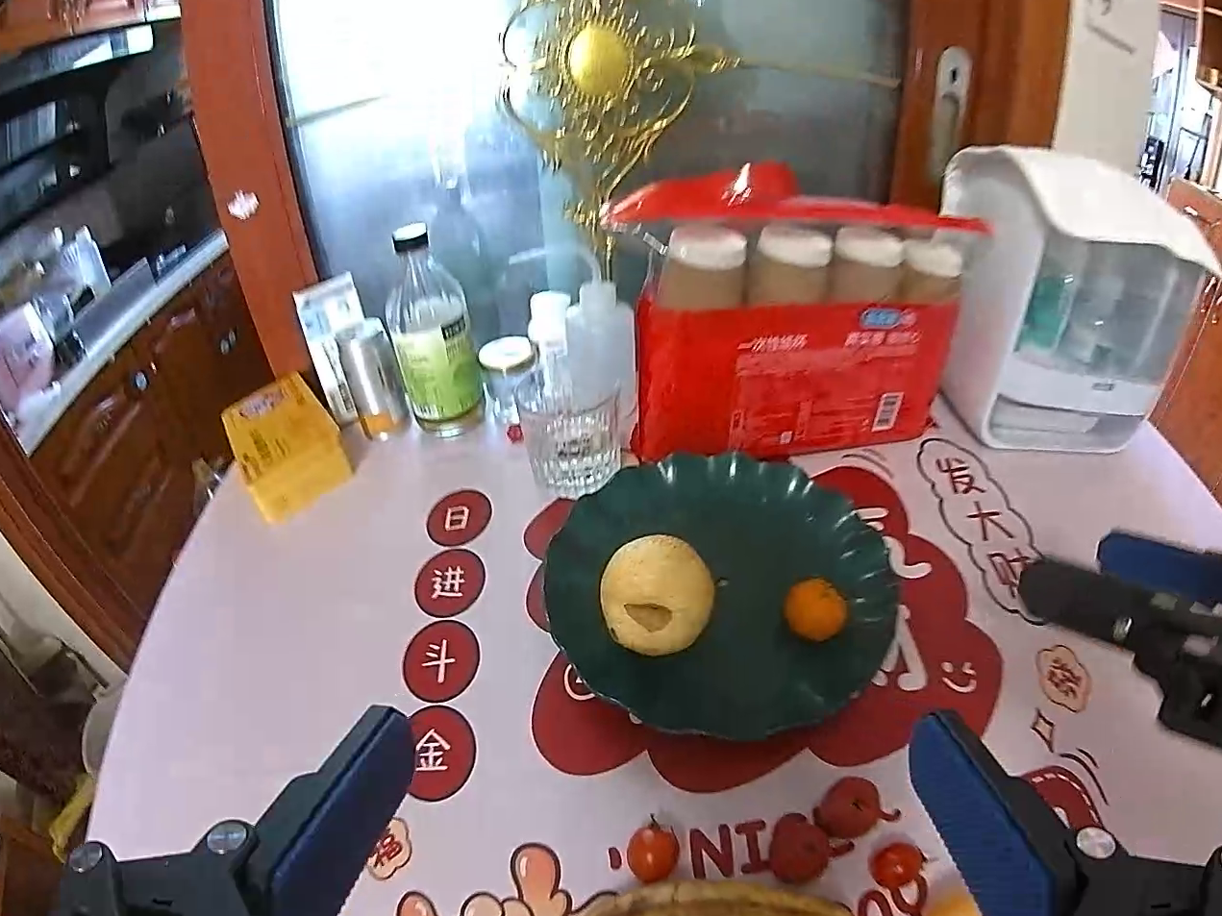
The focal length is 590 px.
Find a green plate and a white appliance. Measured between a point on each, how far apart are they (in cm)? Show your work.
Green plate: pixel (757, 521), depth ≈ 44.0 cm
White appliance: pixel (1088, 278), depth ≈ 39.0 cm
Gap in the image plane ≈ 39.0 cm
Depth gap = 44.0 − 39.0 = 5.0 cm
Distance = √(gap in the image plane² + depth gap²) = √(39.0² + 5.0²) = 39.3 cm
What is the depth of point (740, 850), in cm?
28.9
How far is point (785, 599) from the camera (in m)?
0.394
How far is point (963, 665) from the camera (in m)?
0.362
